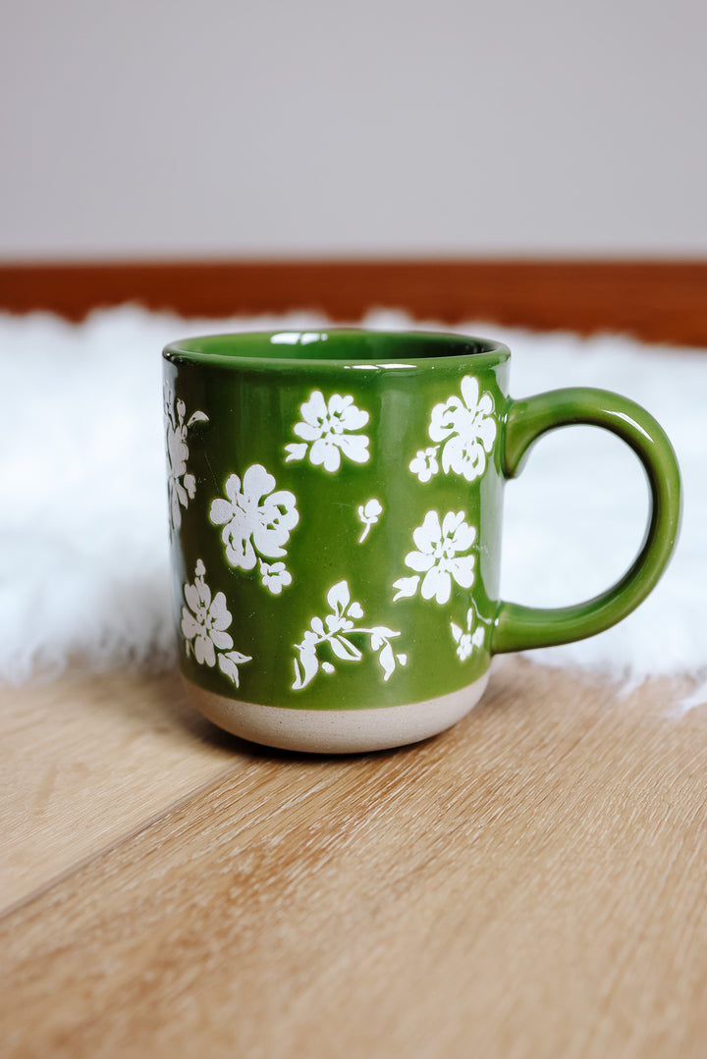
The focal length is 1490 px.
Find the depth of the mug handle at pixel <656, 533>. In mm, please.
367 millimetres.
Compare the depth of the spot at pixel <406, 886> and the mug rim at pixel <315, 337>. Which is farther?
The mug rim at pixel <315, 337> is further away.
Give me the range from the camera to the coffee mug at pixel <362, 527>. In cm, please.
That's 34.9 centimetres.
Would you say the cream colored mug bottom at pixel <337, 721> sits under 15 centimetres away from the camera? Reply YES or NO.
NO.
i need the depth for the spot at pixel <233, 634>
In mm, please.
It's roughly 360 millimetres from the lens.
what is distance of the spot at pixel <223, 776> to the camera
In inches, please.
The spot at pixel <223, 776> sits about 14.1 inches away.
